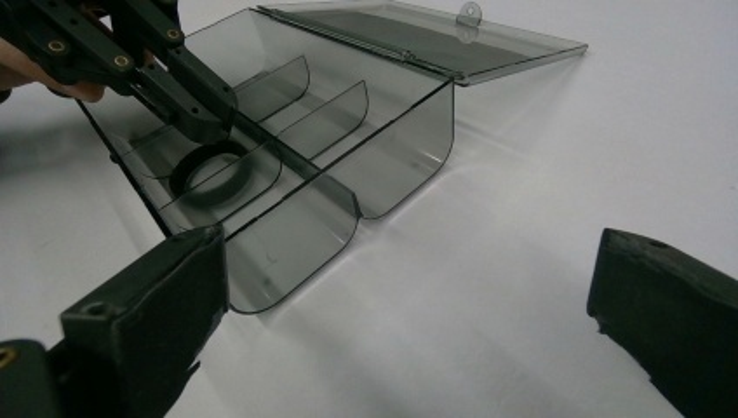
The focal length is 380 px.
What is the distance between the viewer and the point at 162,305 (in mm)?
58

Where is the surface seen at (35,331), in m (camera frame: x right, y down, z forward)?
(-0.144, 0.053, 0.163)

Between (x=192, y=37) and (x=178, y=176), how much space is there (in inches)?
3.88

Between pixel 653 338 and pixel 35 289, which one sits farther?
pixel 35 289

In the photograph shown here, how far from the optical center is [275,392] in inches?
5.02

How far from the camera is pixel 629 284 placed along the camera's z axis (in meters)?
0.07

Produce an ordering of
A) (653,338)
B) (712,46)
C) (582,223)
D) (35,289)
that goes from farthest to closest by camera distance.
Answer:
(712,46), (35,289), (582,223), (653,338)

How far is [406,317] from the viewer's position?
0.14m

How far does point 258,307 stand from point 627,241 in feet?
0.41

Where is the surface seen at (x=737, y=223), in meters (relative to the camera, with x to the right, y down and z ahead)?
(0.136, 0.006, 0.139)

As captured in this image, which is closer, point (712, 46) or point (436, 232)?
point (436, 232)

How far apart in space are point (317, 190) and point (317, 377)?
6.4cm

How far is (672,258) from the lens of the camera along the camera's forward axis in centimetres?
6.8

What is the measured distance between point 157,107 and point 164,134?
0.08 m

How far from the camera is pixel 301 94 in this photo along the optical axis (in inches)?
9.94

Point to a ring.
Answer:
(209, 173)

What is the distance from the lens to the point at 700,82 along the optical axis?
0.633ft

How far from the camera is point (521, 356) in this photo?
0.399 feet
